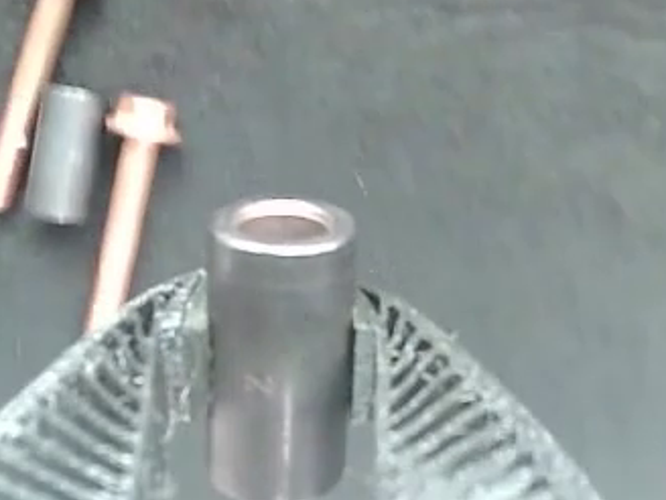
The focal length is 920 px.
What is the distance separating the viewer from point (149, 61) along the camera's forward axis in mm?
263

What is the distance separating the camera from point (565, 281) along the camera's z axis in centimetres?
25.9

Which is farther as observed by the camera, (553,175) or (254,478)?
(553,175)

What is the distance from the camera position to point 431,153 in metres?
0.259

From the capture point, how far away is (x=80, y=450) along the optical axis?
0.314 ft

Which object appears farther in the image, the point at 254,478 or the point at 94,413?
the point at 254,478

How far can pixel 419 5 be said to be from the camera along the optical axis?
0.256 meters

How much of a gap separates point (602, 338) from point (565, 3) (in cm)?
9.3

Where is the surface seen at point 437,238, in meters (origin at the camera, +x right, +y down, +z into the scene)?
(0.029, -0.003, 0.261)

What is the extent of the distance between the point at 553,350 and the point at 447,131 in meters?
0.067

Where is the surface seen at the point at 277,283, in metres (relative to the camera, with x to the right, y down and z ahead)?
(-0.007, 0.004, 0.111)

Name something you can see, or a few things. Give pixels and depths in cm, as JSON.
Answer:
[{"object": "dark grey sleeve", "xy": [281, 360], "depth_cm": 11.6}]

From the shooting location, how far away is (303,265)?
11.1 centimetres

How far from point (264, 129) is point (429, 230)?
5.5 cm

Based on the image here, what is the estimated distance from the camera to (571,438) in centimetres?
26.2

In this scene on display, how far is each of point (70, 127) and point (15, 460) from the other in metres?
0.176

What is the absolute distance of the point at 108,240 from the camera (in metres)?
0.262

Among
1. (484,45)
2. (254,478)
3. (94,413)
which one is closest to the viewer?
(94,413)
